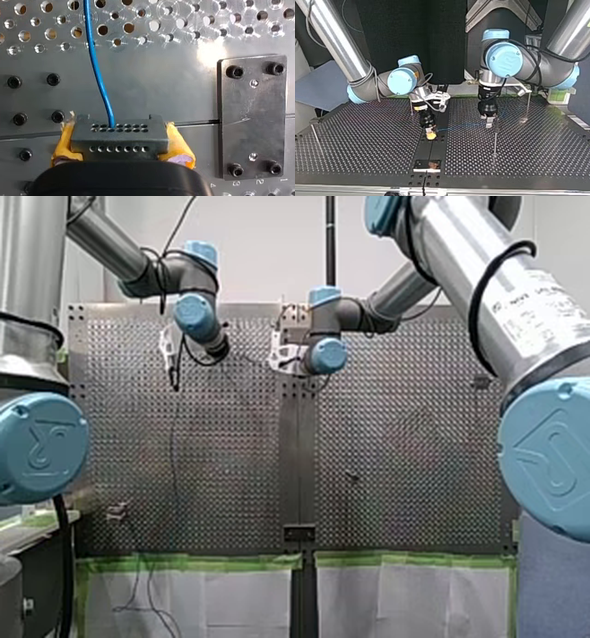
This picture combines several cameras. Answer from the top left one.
Need to know how long the bolted metal plate at (250, 116) is before moving on. Reply in plain English. Answer: That's around 10.0 centimetres.
Could you tell me the width of the bolted metal plate at (250, 116)? Reply in plain English. Answer: Approximately 5.0 centimetres.
So how far is the bolted metal plate at (250, 116) from the dark grey connector at (119, 132)? Reply in plain English. Answer: The distance is about 14.3 centimetres.
